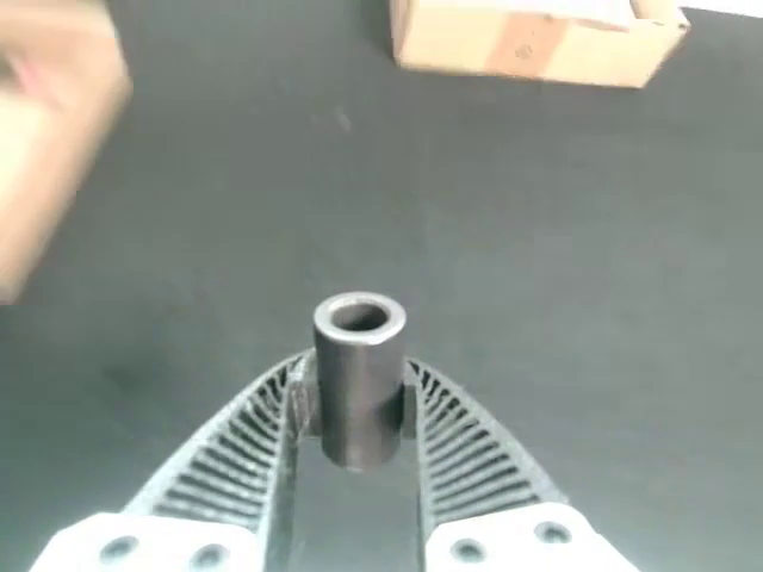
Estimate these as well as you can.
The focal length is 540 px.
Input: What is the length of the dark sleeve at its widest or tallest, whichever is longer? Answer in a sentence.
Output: Based on the photo, the length of the dark sleeve is estimated at 0.042 meters.
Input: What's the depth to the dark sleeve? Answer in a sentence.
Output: The dark sleeve has a depth from the camera of 0.113 meters.
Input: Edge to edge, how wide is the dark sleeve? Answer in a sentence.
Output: The real-world width of the dark sleeve is close to 0.019 meters.
